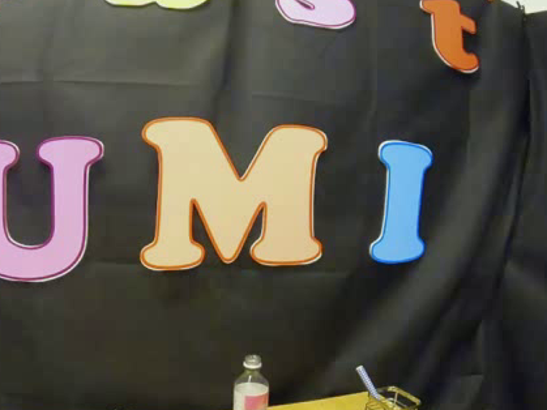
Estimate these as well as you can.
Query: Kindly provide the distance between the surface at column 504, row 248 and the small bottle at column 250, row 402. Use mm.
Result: 711 mm
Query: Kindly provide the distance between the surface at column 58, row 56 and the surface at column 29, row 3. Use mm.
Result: 195 mm
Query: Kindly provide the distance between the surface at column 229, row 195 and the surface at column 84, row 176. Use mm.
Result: 259 mm
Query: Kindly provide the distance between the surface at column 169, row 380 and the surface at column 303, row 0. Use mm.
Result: 913 mm
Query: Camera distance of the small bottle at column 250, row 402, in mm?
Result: 583 mm
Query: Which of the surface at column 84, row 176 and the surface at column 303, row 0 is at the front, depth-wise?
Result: the surface at column 84, row 176
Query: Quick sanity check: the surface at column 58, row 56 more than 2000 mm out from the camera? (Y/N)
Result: N
